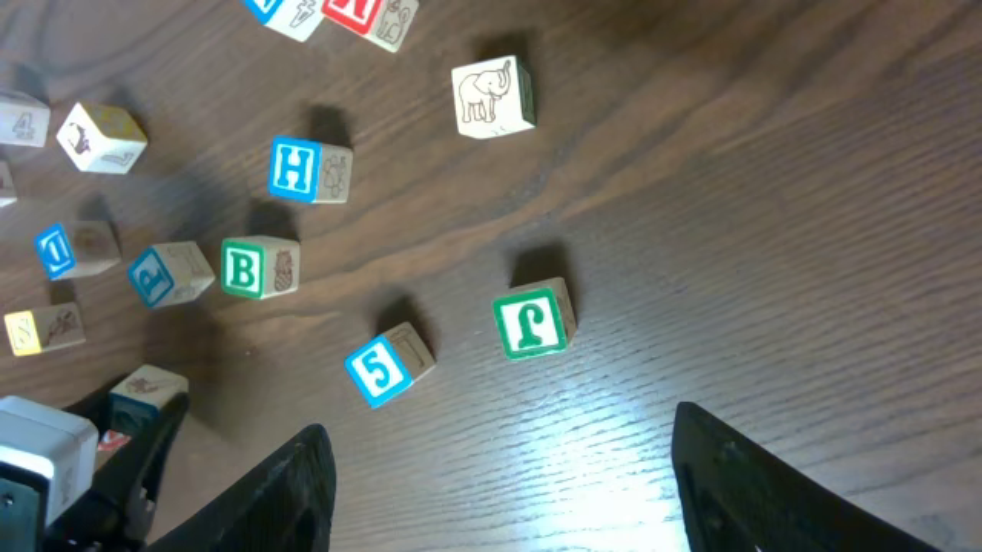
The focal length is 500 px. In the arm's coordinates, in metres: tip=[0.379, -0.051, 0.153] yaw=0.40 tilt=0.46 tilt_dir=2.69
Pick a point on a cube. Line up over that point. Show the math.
Cube: at (533, 312)
Spot straight below the gripper: (587, 316)
Gap right in the image ≈ -0.021 m
Gap up in the image ≈ 0.005 m
Image right, in the arm's axes = (cos(yaw), sin(yaw)) = (cos(0.40), sin(0.40)) = (0.921, 0.389)
Image up, in the arm's axes = (-sin(yaw), cos(yaw)) = (-0.389, 0.921)
Move = gap right · image right + gap up · image up = -0.021 · (0.921, 0.389) + 0.005 · (-0.389, 0.921) = (-0.021, -0.004) m
Goal = tip + move = (0.379, -0.051) + (-0.021, -0.004) = (0.358, -0.055) m
Length of the move = √((-0.021)² + (-0.004)²) = 0.021 m
Lined up before moving (within 0.02 m)? 0.021 ≥ 0.02, so no
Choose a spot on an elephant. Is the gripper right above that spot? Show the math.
Elephant: at (485, 85)
Spot straight below the gripper: (587, 316)
Gap right in the image ≈ -0.043 m
Gap up in the image ≈ 0.106 m
Image right, in the arm's axes = (cos(yaw), sin(yaw)) = (cos(0.40), sin(0.40)) = (0.921, 0.389)
Image up, in the arm's axes = (-sin(yaw), cos(yaw)) = (-0.389, 0.921)
Move = gap right · image right + gap up · image up = -0.043 · (0.921, 0.389) + 0.106 · (-0.389, 0.921) = (-0.081, 0.081) m
Goal = tip + move = (0.379, -0.051) + (-0.081, 0.081) = (0.298, 0.030) m
Length of the move = √((-0.081)² + 0.081²) = 0.115 m
Lined up (within 0.02 m)? 0.115 ≥ 0.02, so no
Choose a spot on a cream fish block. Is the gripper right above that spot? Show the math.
Cream fish block: at (46, 330)
Spot straight below the gripper: (587, 316)
Gap right in the image ≈ -0.369 m
Gap up in the image ≈ -0.030 m
Image right, in the arm's axes = (cos(yaw), sin(yaw)) = (cos(0.40), sin(0.40)) = (0.921, 0.389)
Image up, in the arm's axes = (-sin(yaw), cos(yaw)) = (-0.389, 0.921)
Move = gap right · image right + gap up · image up = -0.369 · (0.921, 0.389) + (-0.030) · (-0.389, 0.921) = (-0.328, -0.171) m
Goal = tip + move = (0.379, -0.051) + (-0.328, -0.171) = (0.051, -0.222) m
Length of the move = √((-0.328)² + (-0.171)²) = 0.370 m
Lined up (within 0.02 m)? 0.370 ≥ 0.02, so no
